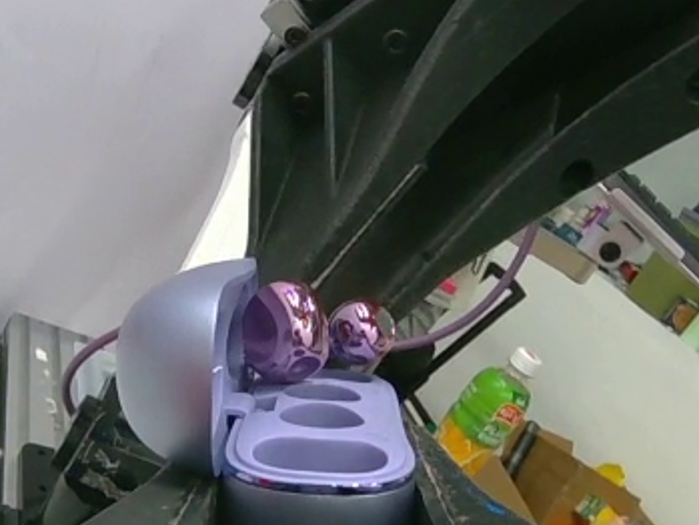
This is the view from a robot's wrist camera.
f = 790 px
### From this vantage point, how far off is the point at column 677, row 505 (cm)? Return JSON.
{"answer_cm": 218.0}

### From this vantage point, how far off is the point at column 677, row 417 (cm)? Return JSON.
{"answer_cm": 226.3}

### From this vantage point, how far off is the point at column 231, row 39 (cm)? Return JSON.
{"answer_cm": 69.0}

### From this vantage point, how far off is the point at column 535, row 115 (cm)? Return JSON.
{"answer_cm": 19.2}

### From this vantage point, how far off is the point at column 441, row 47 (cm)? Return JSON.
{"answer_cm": 16.7}

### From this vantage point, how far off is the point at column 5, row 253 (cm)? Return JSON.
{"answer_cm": 70.2}

